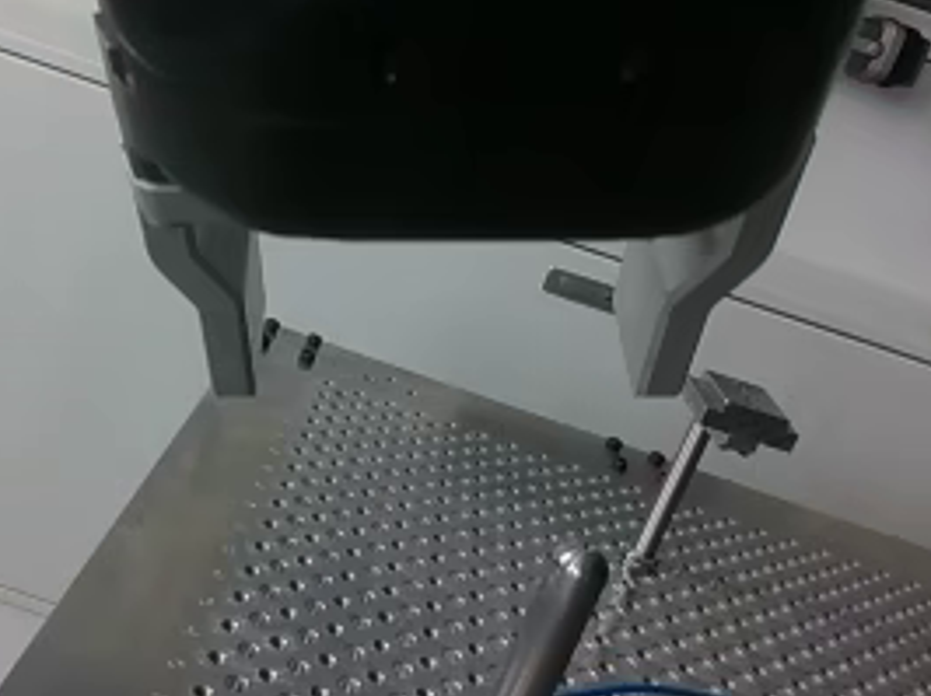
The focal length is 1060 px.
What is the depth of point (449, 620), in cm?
46.2
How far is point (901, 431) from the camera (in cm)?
115.3
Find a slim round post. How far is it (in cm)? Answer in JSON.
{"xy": [558, 613], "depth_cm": 21.5}
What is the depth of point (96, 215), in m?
1.189
